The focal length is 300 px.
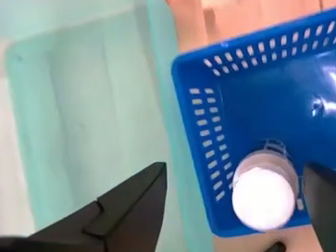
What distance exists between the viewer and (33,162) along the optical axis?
11.60 inches

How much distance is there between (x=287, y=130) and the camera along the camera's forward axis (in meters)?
0.21

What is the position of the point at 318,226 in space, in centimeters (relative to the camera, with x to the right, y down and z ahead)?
(4.7, 3.2, 8.9)

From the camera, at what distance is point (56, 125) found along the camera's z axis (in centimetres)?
28.3

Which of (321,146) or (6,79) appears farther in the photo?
(6,79)

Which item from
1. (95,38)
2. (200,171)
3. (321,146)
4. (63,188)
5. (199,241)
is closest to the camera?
(200,171)

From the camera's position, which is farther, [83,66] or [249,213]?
[83,66]

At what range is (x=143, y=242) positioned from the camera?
82 millimetres

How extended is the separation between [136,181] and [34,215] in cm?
24.7

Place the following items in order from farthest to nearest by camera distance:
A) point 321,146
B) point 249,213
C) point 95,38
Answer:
point 95,38 > point 321,146 > point 249,213

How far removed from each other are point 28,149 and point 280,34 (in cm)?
24.4

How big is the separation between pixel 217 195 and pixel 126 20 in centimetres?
16.1

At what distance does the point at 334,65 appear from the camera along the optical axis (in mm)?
198

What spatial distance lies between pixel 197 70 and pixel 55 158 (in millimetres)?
165

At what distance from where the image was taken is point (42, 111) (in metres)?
0.29

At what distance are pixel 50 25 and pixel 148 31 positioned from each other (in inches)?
3.57

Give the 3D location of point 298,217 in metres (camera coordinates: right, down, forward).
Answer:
(0.075, 0.052, 0.164)

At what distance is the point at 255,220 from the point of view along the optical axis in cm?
12.7

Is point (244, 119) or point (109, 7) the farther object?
point (109, 7)

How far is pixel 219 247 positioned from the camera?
0.24 metres

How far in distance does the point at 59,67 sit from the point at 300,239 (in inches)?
9.68

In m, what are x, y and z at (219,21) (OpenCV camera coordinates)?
(0.040, -0.081, 0.227)

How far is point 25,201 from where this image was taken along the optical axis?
0.30 m
